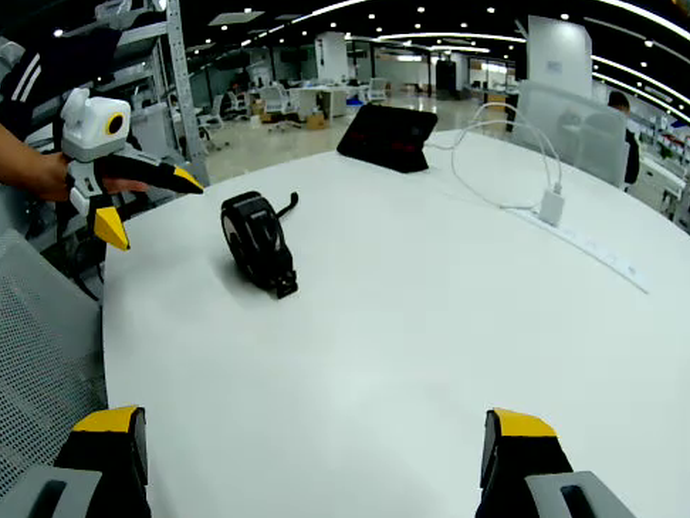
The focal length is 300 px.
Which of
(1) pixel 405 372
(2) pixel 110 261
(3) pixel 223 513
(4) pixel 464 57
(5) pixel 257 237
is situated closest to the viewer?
(3) pixel 223 513

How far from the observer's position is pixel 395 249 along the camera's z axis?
13.64 inches

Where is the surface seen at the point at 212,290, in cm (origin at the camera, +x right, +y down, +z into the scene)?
(-14.1, 3.3, 29.7)

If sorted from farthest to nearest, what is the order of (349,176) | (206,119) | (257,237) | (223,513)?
(206,119) > (349,176) > (257,237) > (223,513)

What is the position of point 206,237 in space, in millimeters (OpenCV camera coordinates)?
(-193, -31, 390)

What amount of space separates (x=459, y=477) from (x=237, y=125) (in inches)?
210.97

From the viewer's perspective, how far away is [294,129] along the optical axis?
3.99 metres

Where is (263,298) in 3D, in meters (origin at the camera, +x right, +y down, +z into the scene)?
(-0.079, 0.039, 0.285)

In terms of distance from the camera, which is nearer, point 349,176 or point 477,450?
point 477,450

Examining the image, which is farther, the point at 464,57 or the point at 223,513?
the point at 464,57

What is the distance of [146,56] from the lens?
95.3cm

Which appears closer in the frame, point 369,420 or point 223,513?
point 223,513

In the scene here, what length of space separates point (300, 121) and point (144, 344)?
14.738 feet

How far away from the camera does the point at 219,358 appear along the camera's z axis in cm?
22.4

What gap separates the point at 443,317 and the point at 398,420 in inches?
4.26

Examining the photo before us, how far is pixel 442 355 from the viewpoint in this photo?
223mm

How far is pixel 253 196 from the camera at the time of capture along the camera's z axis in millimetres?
287

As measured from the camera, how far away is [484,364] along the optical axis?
21.3 centimetres

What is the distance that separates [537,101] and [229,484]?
1.36 m

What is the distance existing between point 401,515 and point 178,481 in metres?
0.14

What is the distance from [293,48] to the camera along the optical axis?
5044mm

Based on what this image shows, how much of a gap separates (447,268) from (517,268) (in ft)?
0.30

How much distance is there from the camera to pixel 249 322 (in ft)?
0.85
